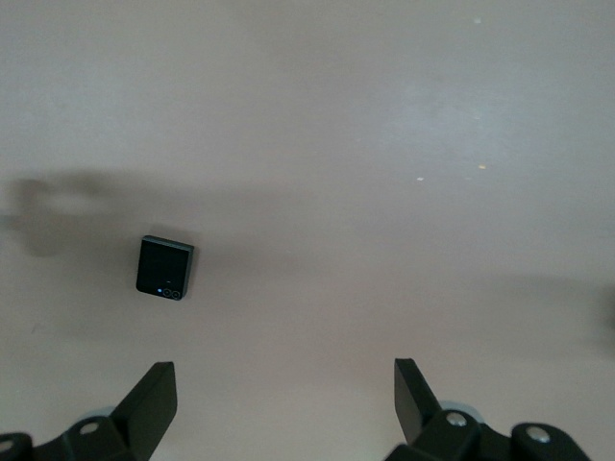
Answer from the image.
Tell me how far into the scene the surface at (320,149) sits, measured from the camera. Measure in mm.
Depth: 496 millimeters.
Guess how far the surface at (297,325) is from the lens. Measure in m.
I'd say 0.549 meters.
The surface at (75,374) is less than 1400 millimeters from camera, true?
Yes.
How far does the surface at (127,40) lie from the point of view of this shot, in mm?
Maybe 481 millimeters.
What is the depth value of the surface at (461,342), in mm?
The depth is 540 millimeters.
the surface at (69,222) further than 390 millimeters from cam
Yes.
